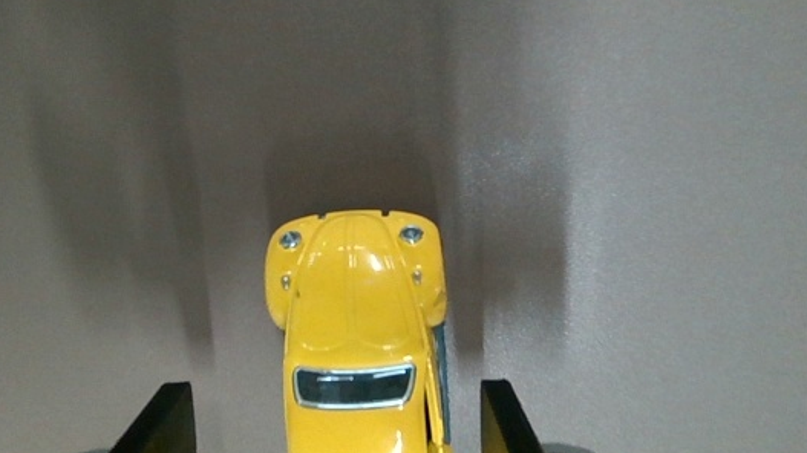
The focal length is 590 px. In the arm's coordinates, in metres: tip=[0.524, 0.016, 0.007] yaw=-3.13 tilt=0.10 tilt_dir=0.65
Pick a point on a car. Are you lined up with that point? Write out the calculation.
Car: at (360, 380)
Going straight down, the gripper lands at: (338, 397)
Offset right in the picture: about 0.010 m
Offset up in the picture: about 0.023 m
Picture right, in the arm's axes = (cos(yaw), sin(yaw)) = (cos(-3.13), sin(-3.13)) = (-1.000, -0.012)
Picture up, in the arm's axes = (-sin(yaw), cos(yaw)) = (0.012, -1.000)
Move = offset right * picture right + offset up * picture up = 0.010 * (-1.000, -0.012) + 0.023 * (0.012, -1.000) = (-0.010, -0.023) m
Target = tip + move = (0.524, 0.016) + (-0.010, -0.023) = (0.514, -0.007) m
Length of the move = sqrt((-0.010)^2 + (-0.023)^2) = 0.025 m
Lined up (within 0.02 m)? 0.025 >= 0.02, so no
